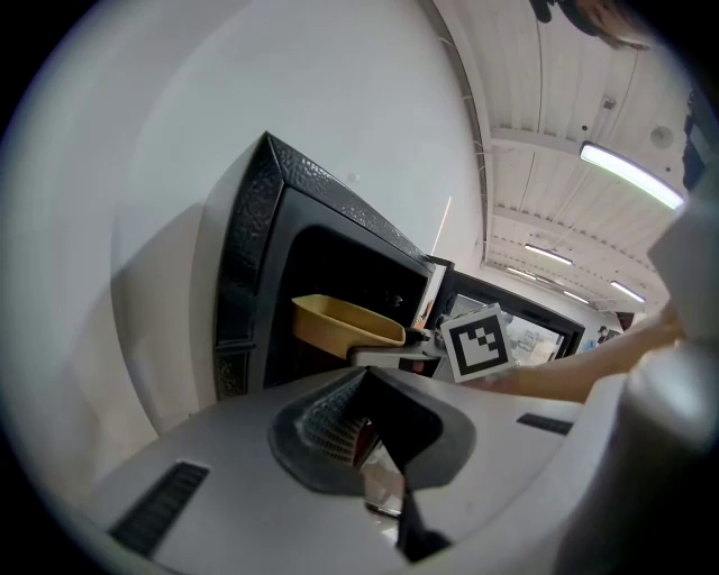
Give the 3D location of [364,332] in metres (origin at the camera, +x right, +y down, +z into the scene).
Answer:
(0.002, 0.057, 0.200)

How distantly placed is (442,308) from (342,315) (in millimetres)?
201

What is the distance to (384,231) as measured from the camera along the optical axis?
0.160 metres

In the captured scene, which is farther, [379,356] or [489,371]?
[379,356]

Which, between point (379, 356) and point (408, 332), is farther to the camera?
point (408, 332)

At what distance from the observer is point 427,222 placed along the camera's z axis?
3.528 feet

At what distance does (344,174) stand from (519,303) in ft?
1.962

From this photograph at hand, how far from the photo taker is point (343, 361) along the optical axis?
8.61 inches

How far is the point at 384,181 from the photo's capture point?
640 mm

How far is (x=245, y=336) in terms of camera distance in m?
0.083

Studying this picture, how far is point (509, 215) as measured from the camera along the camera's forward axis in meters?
2.502

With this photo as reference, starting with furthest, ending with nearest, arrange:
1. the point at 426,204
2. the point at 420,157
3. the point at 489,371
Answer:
the point at 426,204
the point at 420,157
the point at 489,371

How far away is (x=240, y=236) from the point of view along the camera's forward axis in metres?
0.067

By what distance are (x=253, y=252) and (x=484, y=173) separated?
2.918m

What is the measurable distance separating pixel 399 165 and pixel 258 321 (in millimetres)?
839

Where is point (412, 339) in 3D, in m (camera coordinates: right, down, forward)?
(0.079, 0.085, 0.252)

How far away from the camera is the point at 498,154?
135.9 cm
